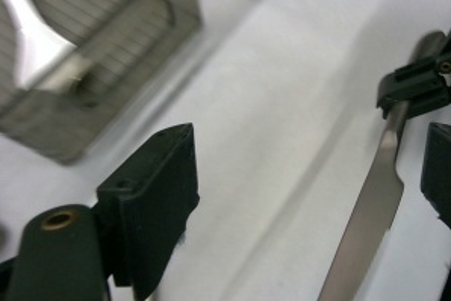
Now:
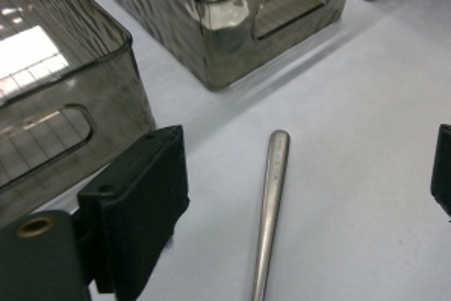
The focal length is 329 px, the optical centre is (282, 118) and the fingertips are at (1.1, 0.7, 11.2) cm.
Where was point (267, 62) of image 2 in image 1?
[121, 109]
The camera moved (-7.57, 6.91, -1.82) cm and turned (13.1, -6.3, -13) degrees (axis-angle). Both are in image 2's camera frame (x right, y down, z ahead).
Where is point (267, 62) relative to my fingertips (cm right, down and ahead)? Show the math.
In image 1: (121, 109)
Lens distortion: small
Without the rotation = (121, 109) rotated by (-13.1, 6.3, 13) degrees = (160, 152)
Disparity in x = 160 - 267 = -107 px
Pixels from centre = 160 - 282 = -122 px
Depth = (focal length * move right - pixels from centre * move ahead) / disparity = (329 * (-7.57) - (-122) * (-1.82)) / (-107) = (-2490.53 - 222.04) / (-107) = -2712.57 / (-107) = 25.4 cm
Right of the camera = (x - centre x) * depth / focal length = (267 - 282) * 25.4 / 329 = -1.2 cm
Down from the camera = (y - centre y) * depth / focal length = (62 - 118) * 25.4 / 329 = -4.3 cm
From the fingertips = (right, down, depth) - fingertips = (-1.2, -4.3, 25.4) - (1.1, 0.7, 11.2) = (-2.3, -5.0, 14.2) cm
Would closing now pinch that exact spot? no
